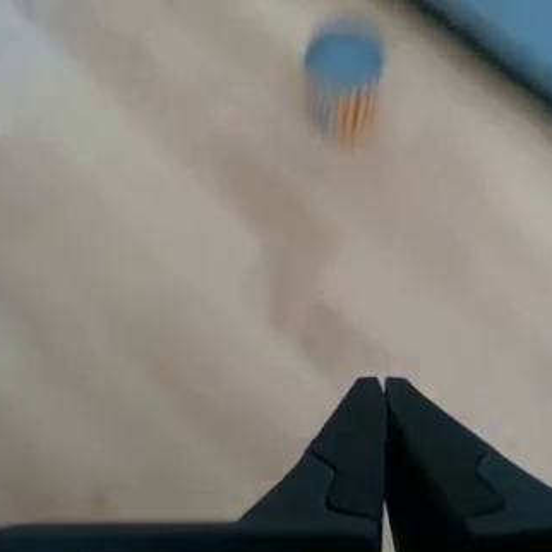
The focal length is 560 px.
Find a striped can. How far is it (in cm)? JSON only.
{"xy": [345, 78], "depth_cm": 42.9}
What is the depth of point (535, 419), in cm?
42.1
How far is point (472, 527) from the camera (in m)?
0.063
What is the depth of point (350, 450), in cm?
7.1
